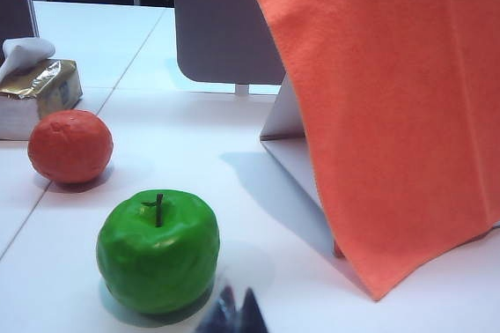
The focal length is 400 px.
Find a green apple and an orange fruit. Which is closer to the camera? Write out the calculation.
Green apple: at (158, 252), depth ≈ 24.3 cm
Orange fruit: at (70, 146), depth ≈ 36.2 cm
Compare the depths: 24.3 < 36.2
Closer: green apple
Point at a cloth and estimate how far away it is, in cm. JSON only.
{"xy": [408, 108], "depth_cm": 32.6}
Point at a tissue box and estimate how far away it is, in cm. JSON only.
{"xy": [34, 92], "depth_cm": 45.1}
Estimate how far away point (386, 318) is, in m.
0.288
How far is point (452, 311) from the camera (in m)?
0.299
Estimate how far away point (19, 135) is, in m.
0.460
